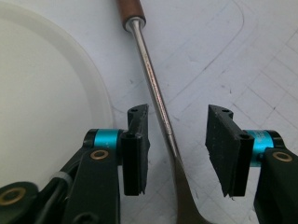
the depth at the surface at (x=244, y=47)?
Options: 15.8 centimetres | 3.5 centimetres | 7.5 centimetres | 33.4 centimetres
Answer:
15.8 centimetres
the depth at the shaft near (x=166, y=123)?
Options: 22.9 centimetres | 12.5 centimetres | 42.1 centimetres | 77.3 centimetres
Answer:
12.5 centimetres
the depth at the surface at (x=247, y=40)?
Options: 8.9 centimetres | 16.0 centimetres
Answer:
16.0 centimetres
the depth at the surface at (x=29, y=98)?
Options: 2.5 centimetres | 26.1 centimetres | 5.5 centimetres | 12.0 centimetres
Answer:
12.0 centimetres
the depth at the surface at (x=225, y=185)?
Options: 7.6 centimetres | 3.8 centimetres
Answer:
7.6 centimetres
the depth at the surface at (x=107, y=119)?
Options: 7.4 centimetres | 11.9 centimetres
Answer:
11.9 centimetres
